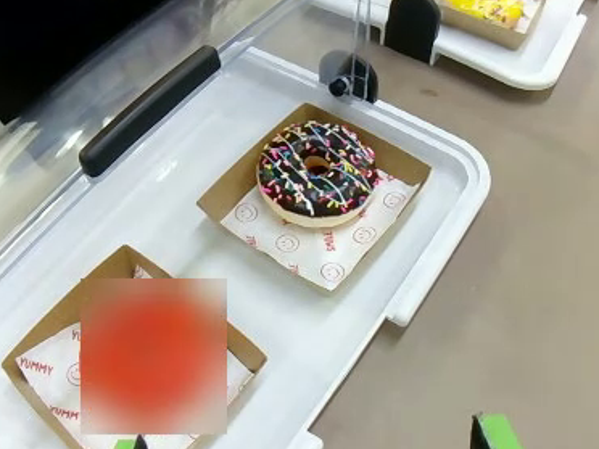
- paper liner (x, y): [53, 377]
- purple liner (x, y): Purple liner not found
